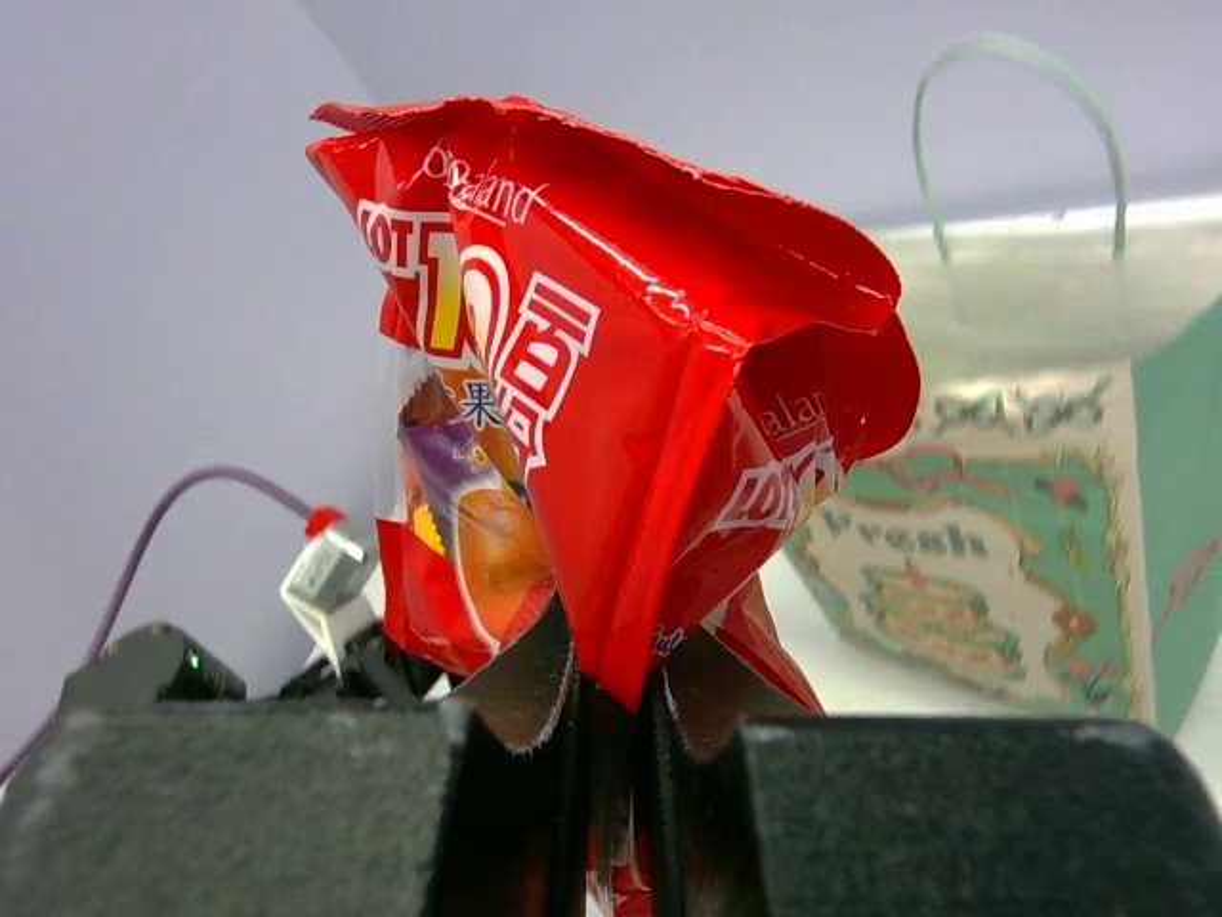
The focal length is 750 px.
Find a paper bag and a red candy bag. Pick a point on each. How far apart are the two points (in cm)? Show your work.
Paper bag: pixel (1024, 549), depth: about 33.2 cm
Red candy bag: pixel (684, 342), depth: about 8.1 cm
Offset across the image: about 17.8 cm
Depth offset = 33.2 - 8.1 = 25.1 cm
Distance = sqrt(offset across the image^2 + depth offset^2) = sqrt(17.8^2 + 25.1^2) = 30.8 cm
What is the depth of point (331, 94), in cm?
85.5
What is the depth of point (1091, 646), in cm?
35.4
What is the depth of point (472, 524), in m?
0.163
